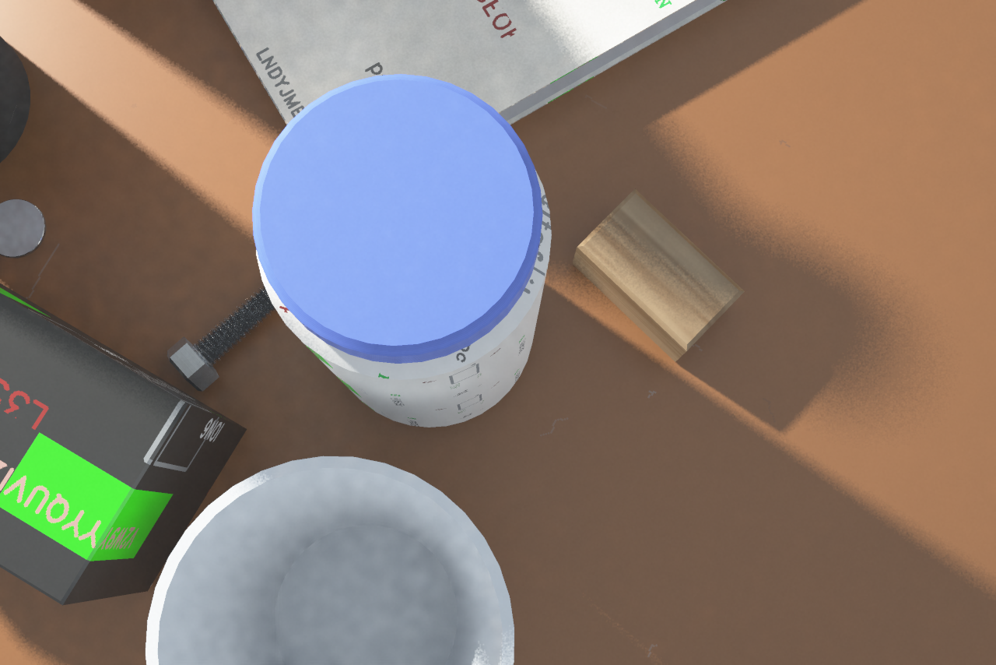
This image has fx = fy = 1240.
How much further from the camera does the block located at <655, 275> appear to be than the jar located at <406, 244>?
Approximately 12.6 cm.
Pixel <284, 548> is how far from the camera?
Approximately 38.0 cm.
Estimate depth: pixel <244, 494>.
Approximately 31.6 cm.
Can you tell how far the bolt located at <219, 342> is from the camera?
Approximately 40.2 cm.
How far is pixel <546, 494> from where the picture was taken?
Approximately 40.6 cm.
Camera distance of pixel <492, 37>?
Approximately 41.0 cm.
